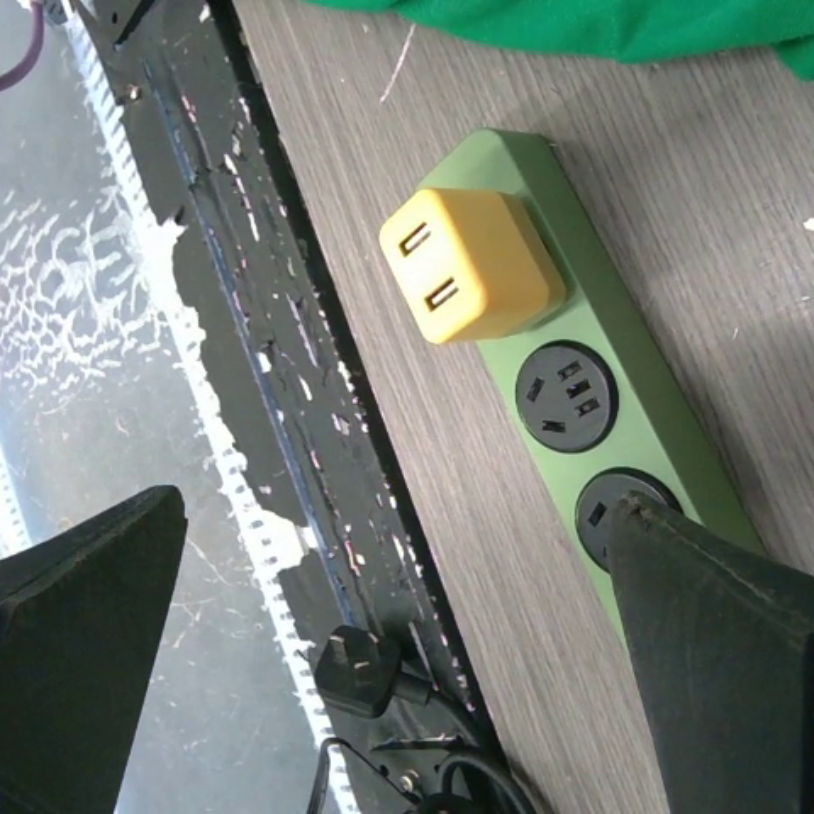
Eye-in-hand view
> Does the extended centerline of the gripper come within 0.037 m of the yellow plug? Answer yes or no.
yes
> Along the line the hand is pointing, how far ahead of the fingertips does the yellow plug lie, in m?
0.069
